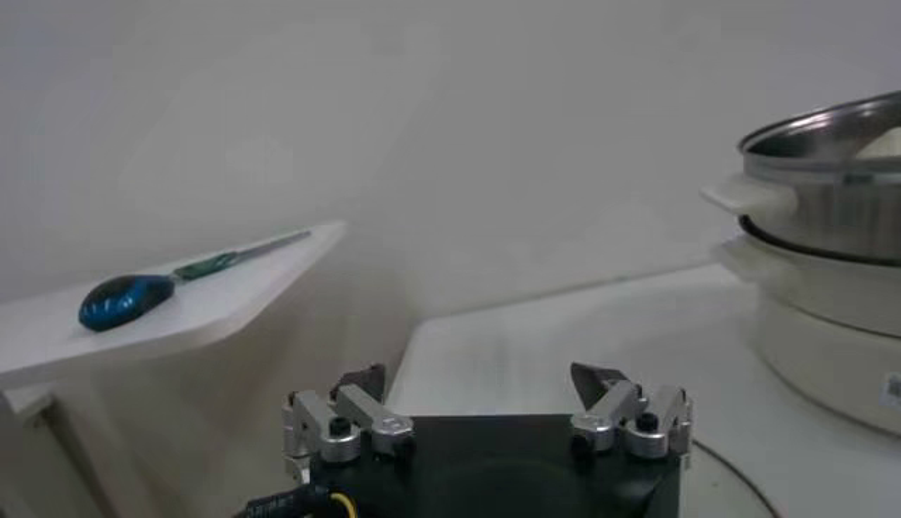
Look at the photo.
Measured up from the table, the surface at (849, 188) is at 0.20 m.
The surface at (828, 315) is 0.09 m above the table.
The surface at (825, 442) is 0.00 m above the table.
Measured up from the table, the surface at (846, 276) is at 0.13 m.
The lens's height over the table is 0.31 m.
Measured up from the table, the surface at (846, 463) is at 0.00 m.
